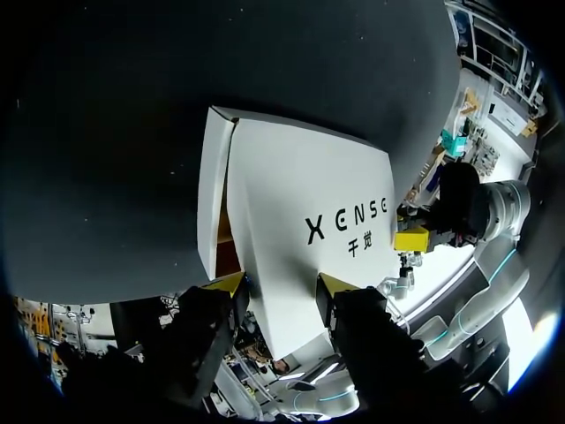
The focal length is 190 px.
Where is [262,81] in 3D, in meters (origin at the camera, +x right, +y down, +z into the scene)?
(-0.015, -0.088, 0.108)

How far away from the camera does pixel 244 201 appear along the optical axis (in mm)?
94

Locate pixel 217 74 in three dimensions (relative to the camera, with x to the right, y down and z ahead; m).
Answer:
(-0.041, -0.083, 0.089)

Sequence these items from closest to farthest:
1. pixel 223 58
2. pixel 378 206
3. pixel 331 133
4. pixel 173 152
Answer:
pixel 223 58 → pixel 173 152 → pixel 331 133 → pixel 378 206

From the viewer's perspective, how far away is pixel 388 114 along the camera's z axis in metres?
0.21

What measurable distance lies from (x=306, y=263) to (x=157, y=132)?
0.13 metres

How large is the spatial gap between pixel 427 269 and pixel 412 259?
10.224ft

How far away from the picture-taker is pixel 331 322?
8.0 cm

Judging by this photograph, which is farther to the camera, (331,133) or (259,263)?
(331,133)

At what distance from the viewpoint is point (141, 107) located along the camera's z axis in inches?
2.92

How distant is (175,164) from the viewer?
0.11 metres

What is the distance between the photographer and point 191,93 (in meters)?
0.09

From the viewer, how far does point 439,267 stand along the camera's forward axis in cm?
334.5

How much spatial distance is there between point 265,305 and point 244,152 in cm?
8.9

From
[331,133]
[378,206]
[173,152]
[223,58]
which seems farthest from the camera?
[378,206]

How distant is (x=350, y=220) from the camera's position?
0.15 metres

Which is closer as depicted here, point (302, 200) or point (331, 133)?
point (302, 200)

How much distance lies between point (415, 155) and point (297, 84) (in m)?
0.42

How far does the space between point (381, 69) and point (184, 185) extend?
9.39 inches

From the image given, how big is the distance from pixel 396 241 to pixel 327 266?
0.488 feet

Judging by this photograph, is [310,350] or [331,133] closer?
[331,133]

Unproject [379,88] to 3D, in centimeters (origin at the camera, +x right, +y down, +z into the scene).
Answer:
(11.4, -14.2, 16.8)

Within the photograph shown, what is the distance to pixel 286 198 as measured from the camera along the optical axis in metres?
0.11
